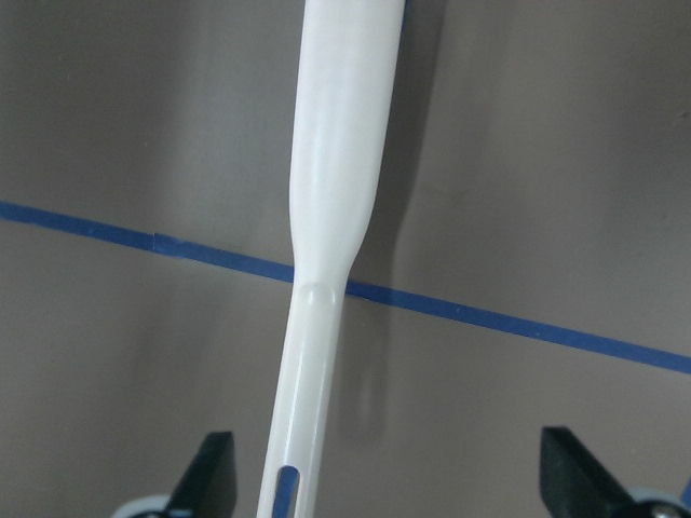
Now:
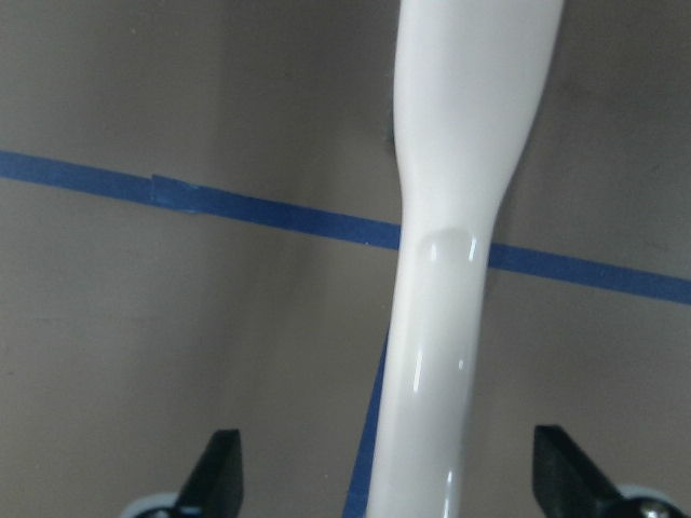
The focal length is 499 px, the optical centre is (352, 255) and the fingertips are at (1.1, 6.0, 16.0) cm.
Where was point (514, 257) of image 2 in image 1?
[397, 297]
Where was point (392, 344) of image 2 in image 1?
[282, 362]
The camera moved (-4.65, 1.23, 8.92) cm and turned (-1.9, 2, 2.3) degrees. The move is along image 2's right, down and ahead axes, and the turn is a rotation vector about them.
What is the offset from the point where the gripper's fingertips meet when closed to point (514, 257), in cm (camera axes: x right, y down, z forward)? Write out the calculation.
In image 1: (397, 297)
Lens distortion: small
Without the rotation = (397, 297) rotated by (1.9, -2, -2.3) degrees = (381, 279)
Shift in x = 381 - 514 = -133 px
Pixels from centre = 381 - 352 = 29 px
Depth = (focal length · move right - pixels from centre · move ahead) / shift = (499 · (-4.65) - 29 · 8.92) / (-133) = (-2320.35 - 258.68) / (-133) = -2579.03 / (-133) = 19.4 cm
Right of the camera = (x - centre x) · depth / focal length = (514 - 352) · 19.4 / 499 = 6.3 cm
Down from the camera = (y - centre y) · depth / focal length = (257 - 255) · 19.4 / 499 = 0.1 cm
Offset = (right, down, depth) - fingertips = (6.3, 0.1, 19.4) - (1.1, 6.0, 16.0) = (5.2, -5.9, 3.4) cm
Between the fingers? no
